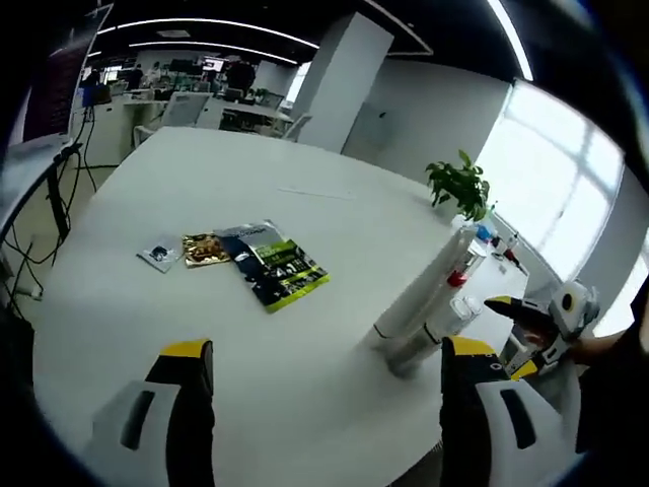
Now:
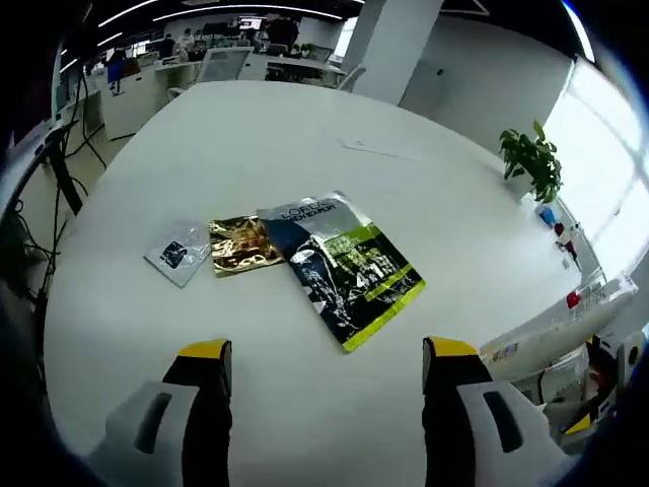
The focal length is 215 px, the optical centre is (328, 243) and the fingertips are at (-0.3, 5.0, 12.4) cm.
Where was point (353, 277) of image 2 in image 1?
[274, 270]
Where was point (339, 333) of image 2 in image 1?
[264, 301]
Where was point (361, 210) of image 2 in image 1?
[284, 232]
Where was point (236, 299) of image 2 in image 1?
[200, 281]
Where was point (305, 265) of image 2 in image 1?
[243, 262]
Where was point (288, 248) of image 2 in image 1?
[233, 252]
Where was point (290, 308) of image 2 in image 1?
[233, 288]
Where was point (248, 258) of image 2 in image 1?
[208, 257]
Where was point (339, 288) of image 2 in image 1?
[265, 276]
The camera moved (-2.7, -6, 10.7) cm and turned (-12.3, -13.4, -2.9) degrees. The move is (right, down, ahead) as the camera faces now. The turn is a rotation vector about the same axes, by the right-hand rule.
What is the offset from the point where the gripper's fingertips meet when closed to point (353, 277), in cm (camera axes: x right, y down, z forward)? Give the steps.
Same point in image 1: (274, 270)
Lens distortion: small
With the camera's turn undone = (274, 270) rotated by (12.3, 13.4, 2.9) degrees = (326, 222)
Parallax in y = 222 - 277 = -55 px
Pixels from centre = 222 - 243 = -21 px
Depth = (focal length * move down - pixels from centre * move ahead) / parallax = (215 * (-6) - (-21) * 10.7) / (-55) = (-1290 - (-224.7)) / (-55) = -1065.3 / (-55) = 19.4 cm
Right of the camera = (x - centre x) * depth / focal length = (353 - 328) * 19.4 / 215 = 2.3 cm
Down from the camera = (y - centre y) * depth / focal length = (277 - 243) * 19.4 / 215 = 3.1 cm
From the fingertips = (right, down, depth) - fingertips = (2.3, 3.1, 19.4) - (-0.3, 5.0, 12.4) = (2.6, -1.9, 7.0) cm
Would closing now pinch that exact spot? no
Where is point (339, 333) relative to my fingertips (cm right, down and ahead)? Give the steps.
Same point in image 1: (264, 301)
Lens distortion: small
With the camera's turn undone = (264, 301) rotated by (12.3, 13.4, 2.9) degrees = (316, 250)
Parallax in y = 250 - 333 = -83 px
Pixels from centre = 250 - 243 = 7 px
Depth = (focal length * move down - pixels from centre * move ahead) / parallax = (215 * (-6) - 7 * 10.7) / (-83) = (-1290 - 74.9) / (-83) = -1364.9 / (-83) = 16.4 cm
Right of the camera: about 0.9 cm
Down from the camera: about 7.3 cm
From the fingertips = (right, down, depth) - fingertips = (0.9, 7.3, 16.4) - (-0.3, 5.0, 12.4) = (1.2, 2.3, 4.0) cm
Would closing now pinch that exact spot? no
